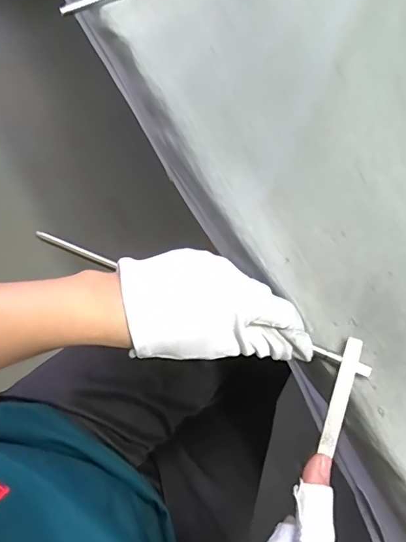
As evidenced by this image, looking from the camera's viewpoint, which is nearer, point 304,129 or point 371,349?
point 371,349

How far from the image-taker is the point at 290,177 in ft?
1.07

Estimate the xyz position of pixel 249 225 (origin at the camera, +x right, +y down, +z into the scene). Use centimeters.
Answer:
(3.3, -3.1, 32.1)

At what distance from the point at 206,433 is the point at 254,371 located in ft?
0.30

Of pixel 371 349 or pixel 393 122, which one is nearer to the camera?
pixel 371 349

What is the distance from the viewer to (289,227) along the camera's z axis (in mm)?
320

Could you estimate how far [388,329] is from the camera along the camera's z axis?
307 mm

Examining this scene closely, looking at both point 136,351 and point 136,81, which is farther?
point 136,81

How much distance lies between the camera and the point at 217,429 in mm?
504

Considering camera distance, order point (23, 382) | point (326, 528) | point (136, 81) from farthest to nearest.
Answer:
point (23, 382)
point (136, 81)
point (326, 528)

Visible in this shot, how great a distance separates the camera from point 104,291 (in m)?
0.27

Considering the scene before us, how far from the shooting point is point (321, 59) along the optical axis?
353 mm

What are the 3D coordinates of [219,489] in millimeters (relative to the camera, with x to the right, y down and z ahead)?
(17, 226, 462)

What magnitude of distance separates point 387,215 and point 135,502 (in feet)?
1.02

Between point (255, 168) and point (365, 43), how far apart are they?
13.7cm

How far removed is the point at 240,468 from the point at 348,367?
25.2 cm

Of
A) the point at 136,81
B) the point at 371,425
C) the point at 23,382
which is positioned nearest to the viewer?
the point at 371,425

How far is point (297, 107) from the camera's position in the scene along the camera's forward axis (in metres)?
0.34

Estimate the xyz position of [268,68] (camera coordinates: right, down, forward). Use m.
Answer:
(0.050, -0.153, 0.351)

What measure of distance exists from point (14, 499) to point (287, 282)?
206 millimetres

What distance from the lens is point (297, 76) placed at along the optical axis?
35.0cm

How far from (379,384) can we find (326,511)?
87 millimetres

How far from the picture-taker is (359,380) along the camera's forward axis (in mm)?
293
